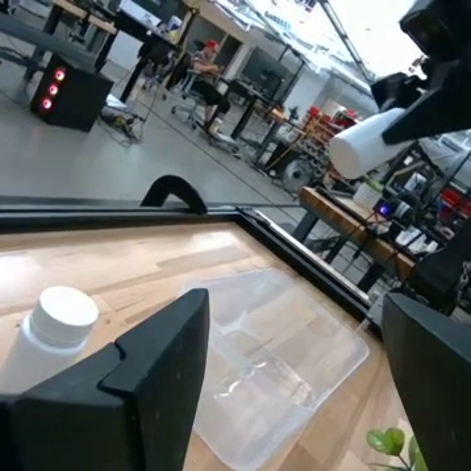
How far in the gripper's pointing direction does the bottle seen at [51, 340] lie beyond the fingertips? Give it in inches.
~4.6 in
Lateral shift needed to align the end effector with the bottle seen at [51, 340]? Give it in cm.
left by 13.5 cm
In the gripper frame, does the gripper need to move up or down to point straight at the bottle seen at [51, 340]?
down
